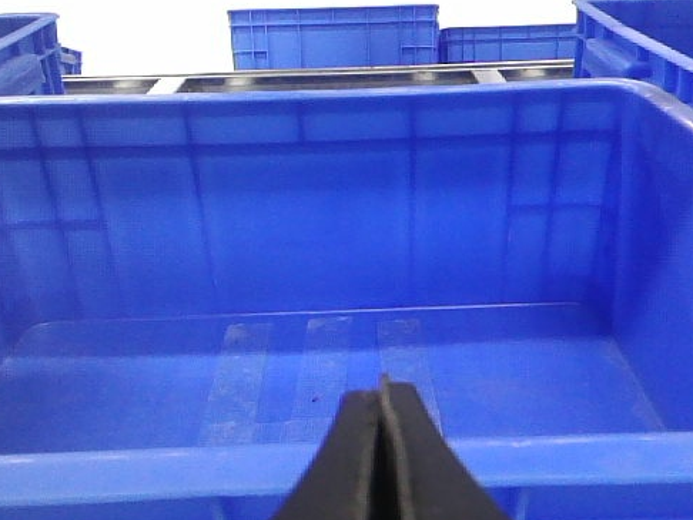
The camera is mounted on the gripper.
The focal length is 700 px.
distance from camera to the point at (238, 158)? It's about 43 cm away.
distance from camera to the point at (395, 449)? It's about 9 cm away.
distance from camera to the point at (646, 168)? It's about 38 cm away.
